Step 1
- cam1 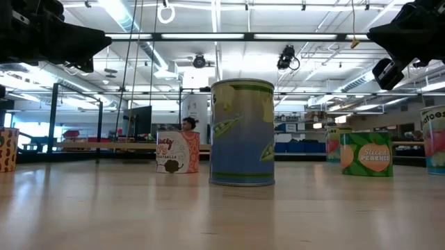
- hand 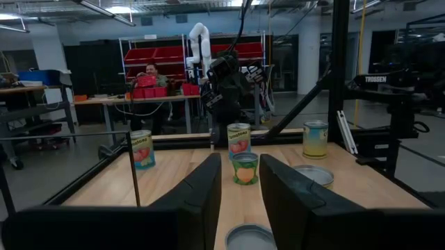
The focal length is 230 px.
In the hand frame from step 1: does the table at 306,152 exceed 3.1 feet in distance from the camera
no
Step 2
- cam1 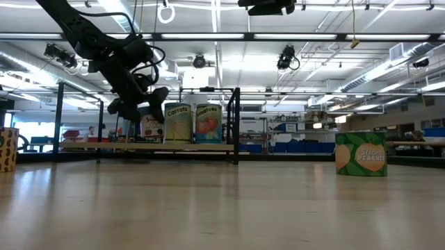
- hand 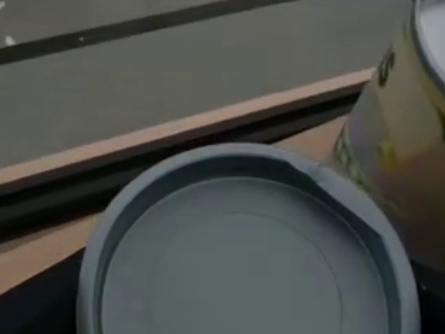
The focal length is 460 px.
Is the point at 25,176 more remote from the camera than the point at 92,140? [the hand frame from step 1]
no
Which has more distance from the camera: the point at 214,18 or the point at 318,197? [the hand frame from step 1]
the point at 214,18
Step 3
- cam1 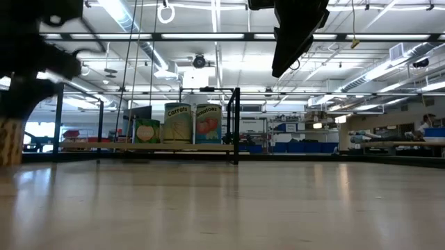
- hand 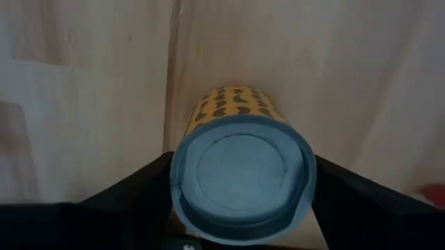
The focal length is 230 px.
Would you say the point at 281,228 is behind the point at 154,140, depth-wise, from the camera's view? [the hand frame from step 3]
no
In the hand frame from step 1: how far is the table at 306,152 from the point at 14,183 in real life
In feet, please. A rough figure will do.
11 feet
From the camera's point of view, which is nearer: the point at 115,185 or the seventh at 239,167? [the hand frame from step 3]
the point at 115,185
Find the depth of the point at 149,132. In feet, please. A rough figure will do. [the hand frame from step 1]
2 feet
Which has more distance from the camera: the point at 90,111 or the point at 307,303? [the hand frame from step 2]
the point at 90,111
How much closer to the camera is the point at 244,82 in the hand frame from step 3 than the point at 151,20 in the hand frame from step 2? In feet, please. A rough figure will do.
5 feet
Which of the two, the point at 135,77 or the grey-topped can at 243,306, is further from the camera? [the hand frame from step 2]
the point at 135,77
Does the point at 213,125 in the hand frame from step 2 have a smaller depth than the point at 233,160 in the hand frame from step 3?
no
